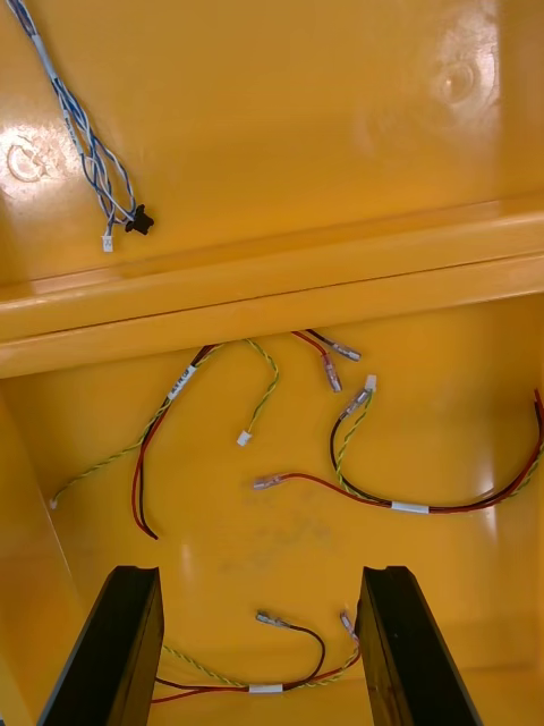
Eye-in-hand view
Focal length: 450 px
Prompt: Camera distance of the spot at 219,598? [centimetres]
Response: 29.3

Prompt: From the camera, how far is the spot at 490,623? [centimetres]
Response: 29.6

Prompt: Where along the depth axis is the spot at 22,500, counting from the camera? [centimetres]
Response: 25.8

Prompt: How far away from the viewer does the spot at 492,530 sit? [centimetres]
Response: 27.4

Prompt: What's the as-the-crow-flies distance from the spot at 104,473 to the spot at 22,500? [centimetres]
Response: 4.8

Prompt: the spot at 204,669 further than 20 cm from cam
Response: yes

